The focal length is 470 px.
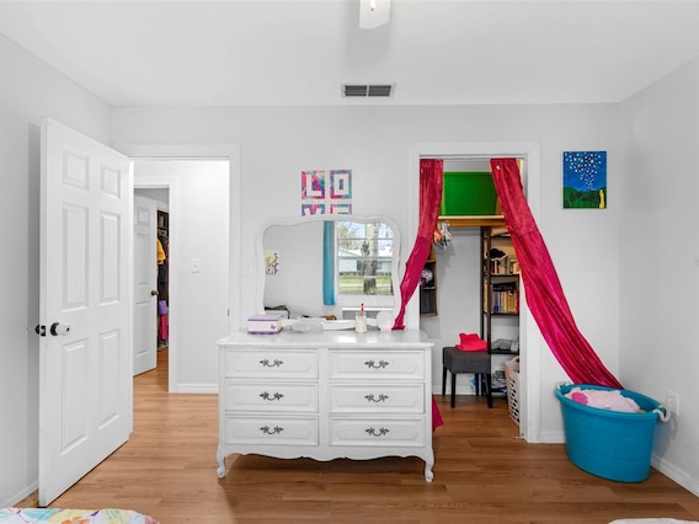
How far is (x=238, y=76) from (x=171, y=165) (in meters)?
2.07

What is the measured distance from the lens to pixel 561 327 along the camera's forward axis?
10.9 feet

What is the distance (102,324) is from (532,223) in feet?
9.73

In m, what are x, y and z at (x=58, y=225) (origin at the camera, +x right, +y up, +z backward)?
(-1.56, 0.19, -2.49)

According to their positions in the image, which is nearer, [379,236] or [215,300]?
[379,236]

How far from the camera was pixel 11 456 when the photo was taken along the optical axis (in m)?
2.41

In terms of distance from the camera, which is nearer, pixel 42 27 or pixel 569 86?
pixel 42 27

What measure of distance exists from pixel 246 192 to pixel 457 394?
2791 mm

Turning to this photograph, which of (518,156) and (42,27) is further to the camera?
(518,156)

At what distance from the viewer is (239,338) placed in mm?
2977

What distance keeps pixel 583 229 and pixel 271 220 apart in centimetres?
225

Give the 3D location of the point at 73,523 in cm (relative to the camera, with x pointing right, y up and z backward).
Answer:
(-85, -80, -143)

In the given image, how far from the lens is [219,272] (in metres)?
4.73

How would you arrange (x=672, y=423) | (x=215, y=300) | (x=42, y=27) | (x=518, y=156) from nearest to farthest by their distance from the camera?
(x=42, y=27), (x=672, y=423), (x=518, y=156), (x=215, y=300)

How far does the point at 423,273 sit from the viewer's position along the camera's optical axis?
4.33 m

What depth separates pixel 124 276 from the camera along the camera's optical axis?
325 centimetres

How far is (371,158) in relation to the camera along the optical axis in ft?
11.2

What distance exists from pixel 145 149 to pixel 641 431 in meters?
3.74

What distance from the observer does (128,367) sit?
329 centimetres

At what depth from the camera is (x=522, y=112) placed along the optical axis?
341cm

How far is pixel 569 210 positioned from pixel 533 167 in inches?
15.8

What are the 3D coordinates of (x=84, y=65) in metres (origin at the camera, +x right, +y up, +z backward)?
(-1.57, 1.16, -2.76)

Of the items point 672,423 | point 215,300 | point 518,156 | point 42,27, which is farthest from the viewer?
point 215,300
